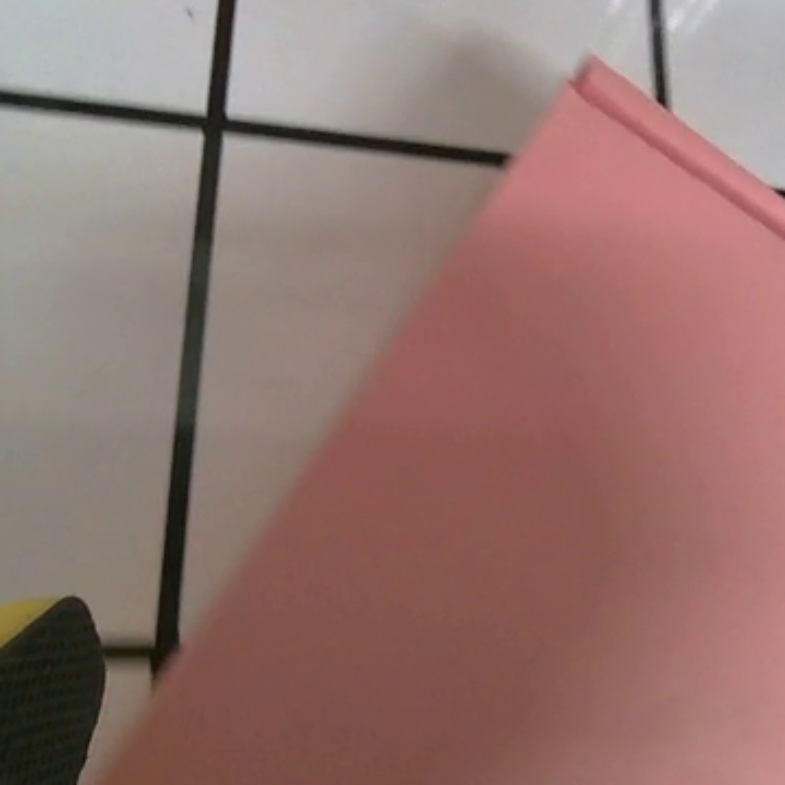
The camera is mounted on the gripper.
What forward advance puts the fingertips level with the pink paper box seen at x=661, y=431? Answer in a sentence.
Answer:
Measured along the approach axis, the fingertips are short of the pink paper box seen at x=661, y=431 by 48 millimetres.
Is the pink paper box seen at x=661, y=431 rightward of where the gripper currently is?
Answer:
yes
